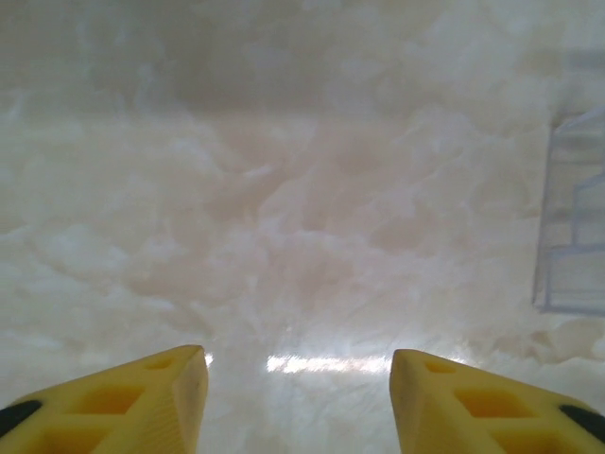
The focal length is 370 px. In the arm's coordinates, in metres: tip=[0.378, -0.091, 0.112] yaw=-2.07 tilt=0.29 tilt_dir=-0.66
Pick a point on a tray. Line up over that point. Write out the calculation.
Tray: pixel (577, 236)
Spot straight below the gripper: (290, 264)
Offset right in the image ≈ 0.147 m
Offset up in the image ≈ 0.014 m
Image right, in the arm's axes = (cos(yaw), sin(yaw)) = (cos(-2.07), sin(-2.07)) = (-0.479, -0.878)
Image up, in the arm's axes = (-sin(yaw), cos(yaw)) = (0.878, -0.479)
Move = offset right × image right + offset up × image up = 0.147 × (-0.479, -0.878) + 0.014 × (0.878, -0.479) = (-0.058, -0.136) m
New position = tip + move = (0.378, -0.091) + (-0.058, -0.136) = (0.320, -0.227) m
Distance to move = √((-0.058)² + (-0.136)²) = 0.148 m
Lined up before moving (within 0.02 m)? 0.148 ≥ 0.02, so no
